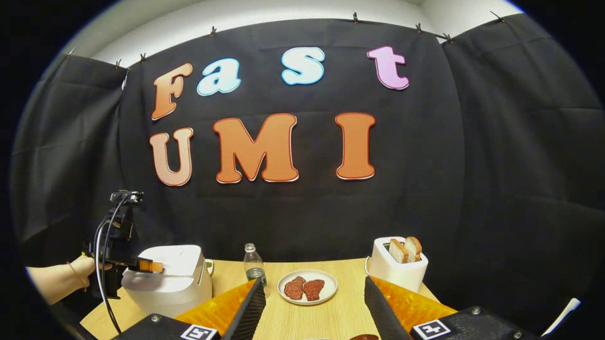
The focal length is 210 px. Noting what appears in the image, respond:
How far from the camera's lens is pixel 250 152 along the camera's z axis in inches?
32.82

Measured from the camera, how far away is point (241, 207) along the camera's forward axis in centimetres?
85.7

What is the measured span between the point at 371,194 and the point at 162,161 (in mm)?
1020

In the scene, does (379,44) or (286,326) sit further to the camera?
(379,44)

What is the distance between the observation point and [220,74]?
82.3cm

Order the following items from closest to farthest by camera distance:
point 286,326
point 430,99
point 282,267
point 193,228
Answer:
point 286,326 < point 282,267 < point 430,99 < point 193,228

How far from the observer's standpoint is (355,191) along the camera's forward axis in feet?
2.754

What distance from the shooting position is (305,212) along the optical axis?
85.1cm

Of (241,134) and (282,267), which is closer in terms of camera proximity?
(282,267)

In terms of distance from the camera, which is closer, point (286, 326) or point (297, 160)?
point (286, 326)

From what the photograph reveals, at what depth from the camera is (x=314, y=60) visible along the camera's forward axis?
2.657 ft

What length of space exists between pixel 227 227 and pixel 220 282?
12.26 inches

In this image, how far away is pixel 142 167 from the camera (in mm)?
880

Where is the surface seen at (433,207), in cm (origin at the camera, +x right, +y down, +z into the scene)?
(61.7, 18.8, 81.3)

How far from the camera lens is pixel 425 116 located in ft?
2.629

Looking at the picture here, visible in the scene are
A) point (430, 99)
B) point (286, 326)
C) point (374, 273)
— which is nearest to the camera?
point (286, 326)

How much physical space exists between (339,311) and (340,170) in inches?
23.57

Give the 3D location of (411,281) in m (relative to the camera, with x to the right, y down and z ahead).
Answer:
(0.293, 0.332, 0.418)

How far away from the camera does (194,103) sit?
83.6 centimetres

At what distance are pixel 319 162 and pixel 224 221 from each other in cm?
52.1

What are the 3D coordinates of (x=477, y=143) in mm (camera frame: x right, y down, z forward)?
(799, -166, 689)

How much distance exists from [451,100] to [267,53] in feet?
3.081

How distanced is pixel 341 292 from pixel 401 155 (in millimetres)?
665
